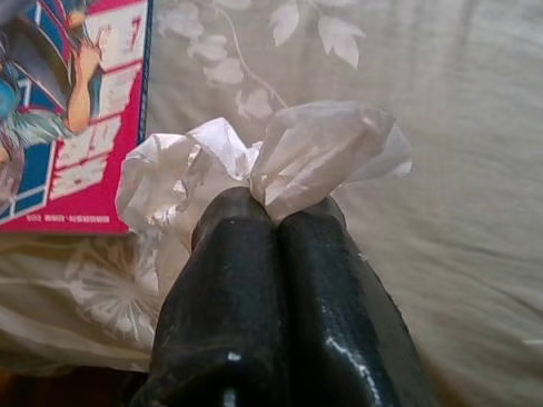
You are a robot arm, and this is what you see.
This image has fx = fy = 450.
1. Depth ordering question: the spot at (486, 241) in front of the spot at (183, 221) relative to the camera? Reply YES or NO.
NO.
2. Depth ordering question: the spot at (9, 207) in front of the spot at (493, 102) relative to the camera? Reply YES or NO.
YES.
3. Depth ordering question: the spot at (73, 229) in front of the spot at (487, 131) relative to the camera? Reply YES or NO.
YES.
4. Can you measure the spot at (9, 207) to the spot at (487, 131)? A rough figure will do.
13 in.
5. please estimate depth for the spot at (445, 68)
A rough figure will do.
13 in.
